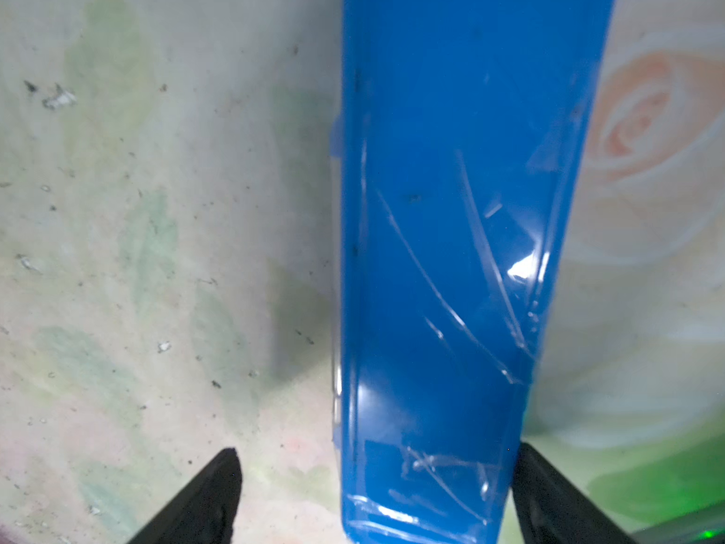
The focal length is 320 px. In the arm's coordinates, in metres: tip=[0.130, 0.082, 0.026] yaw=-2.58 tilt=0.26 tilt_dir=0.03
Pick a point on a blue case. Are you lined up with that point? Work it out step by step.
Blue case: at (417, 483)
Spot straight below the gripper: (367, 462)
Gap right in the image ≈ 0.015 m
Gap up in the image ≈ -0.002 m
Image right, in the arm's axes = (cos(yaw), sin(yaw)) = (cos(-2.58), sin(-2.58)) = (-0.846, -0.533)
Image up, in the arm's axes = (-sin(yaw), cos(yaw)) = (0.533, -0.846)
Move = gap right × image right + gap up × image up = 0.015 × (-0.846, -0.533) + (-0.002) × (0.533, -0.846) = (-0.014, -0.006) m
Goal = tip + move = (0.130, 0.082) + (-0.014, -0.006) = (0.116, 0.076) m
Distance to move = √((-0.014)² + (-0.006)²) = 0.015 m
Lined up (within 0.02 m)? 0.015 < 0.02, so yes
